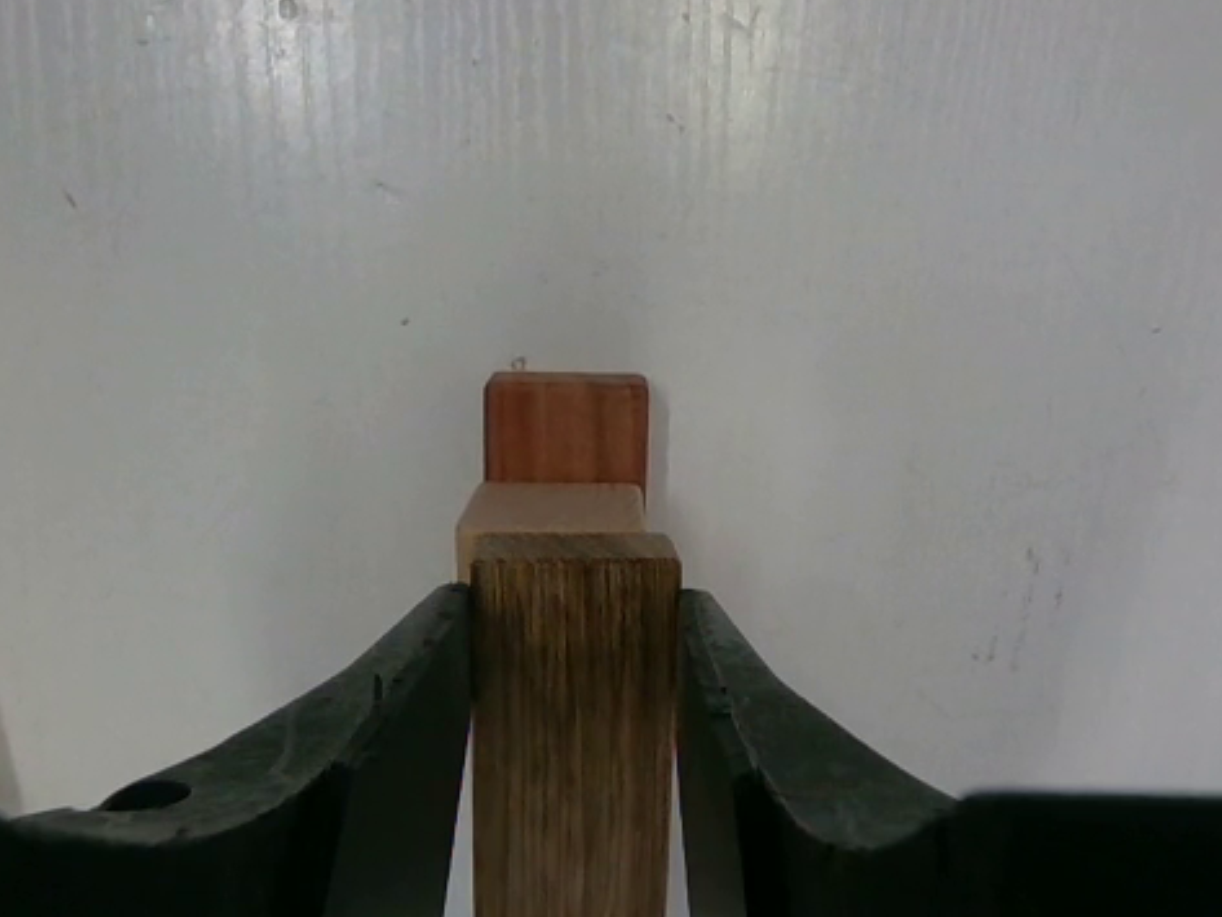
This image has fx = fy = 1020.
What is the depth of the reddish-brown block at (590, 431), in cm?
18.5
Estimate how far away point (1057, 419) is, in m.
0.198
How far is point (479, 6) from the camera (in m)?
0.178
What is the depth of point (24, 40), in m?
0.179
